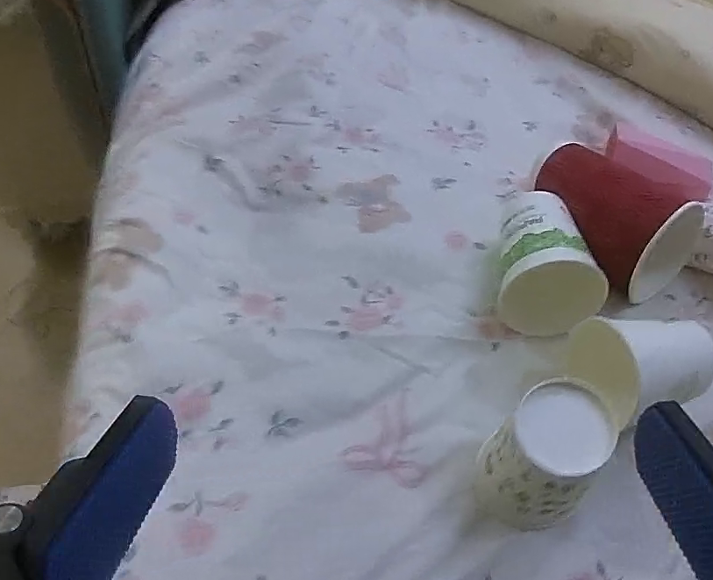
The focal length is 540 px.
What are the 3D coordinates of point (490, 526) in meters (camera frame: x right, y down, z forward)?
(0.071, 0.132, 0.272)

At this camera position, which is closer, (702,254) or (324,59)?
(702,254)

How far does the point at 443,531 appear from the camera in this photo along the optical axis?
10.61 inches

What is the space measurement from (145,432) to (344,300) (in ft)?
0.886

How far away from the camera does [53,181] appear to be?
2.809 feet

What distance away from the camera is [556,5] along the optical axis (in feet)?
1.784

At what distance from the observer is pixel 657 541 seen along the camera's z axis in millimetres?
253

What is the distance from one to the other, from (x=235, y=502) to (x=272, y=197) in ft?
0.798

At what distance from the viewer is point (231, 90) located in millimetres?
500

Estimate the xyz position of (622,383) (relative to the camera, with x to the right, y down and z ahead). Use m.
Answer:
(0.144, 0.054, 0.267)

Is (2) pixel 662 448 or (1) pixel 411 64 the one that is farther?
(1) pixel 411 64

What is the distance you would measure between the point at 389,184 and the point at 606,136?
0.237 meters

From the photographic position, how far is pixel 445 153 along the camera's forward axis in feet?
1.531

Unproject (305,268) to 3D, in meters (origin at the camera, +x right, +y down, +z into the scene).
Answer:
(-0.036, -0.015, 0.384)

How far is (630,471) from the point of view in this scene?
0.934ft

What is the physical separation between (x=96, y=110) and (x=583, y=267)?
507mm

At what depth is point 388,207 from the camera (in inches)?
16.54

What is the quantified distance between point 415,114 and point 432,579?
1.332 ft

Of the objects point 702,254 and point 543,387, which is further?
point 702,254

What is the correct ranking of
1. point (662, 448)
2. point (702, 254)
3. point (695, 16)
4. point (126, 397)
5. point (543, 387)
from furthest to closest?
point (695, 16) → point (702, 254) → point (126, 397) → point (543, 387) → point (662, 448)

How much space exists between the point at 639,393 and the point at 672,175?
0.229 m

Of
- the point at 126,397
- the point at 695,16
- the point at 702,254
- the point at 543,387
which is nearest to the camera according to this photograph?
the point at 543,387

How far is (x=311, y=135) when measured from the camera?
0.471 meters
